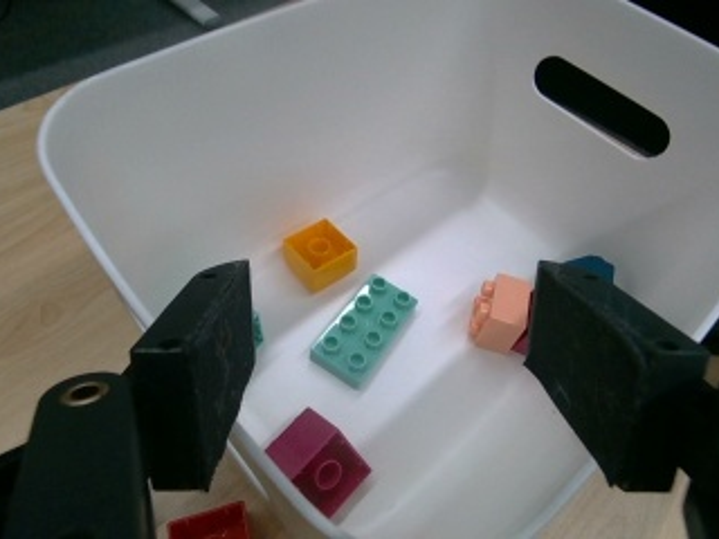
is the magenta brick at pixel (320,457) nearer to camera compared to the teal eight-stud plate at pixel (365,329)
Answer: Yes
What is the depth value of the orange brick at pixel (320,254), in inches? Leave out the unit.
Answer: 10.9
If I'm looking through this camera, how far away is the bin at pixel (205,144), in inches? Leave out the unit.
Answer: 8.1
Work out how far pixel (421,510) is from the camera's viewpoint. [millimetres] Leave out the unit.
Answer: 229
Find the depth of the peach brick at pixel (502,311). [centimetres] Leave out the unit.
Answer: 26.0
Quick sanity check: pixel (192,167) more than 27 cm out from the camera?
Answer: No
